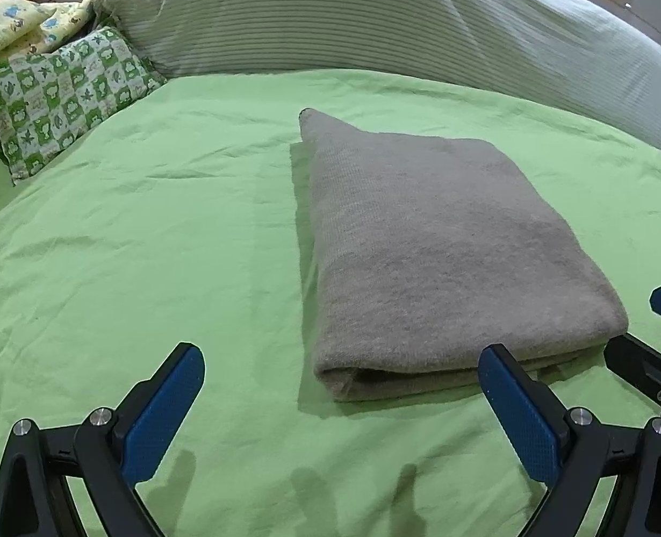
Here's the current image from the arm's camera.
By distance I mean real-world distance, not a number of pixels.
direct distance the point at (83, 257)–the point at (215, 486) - 27 centimeters
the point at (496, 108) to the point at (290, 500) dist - 67 centimeters
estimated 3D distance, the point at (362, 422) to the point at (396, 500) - 5 centimeters
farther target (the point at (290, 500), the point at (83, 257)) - the point at (83, 257)
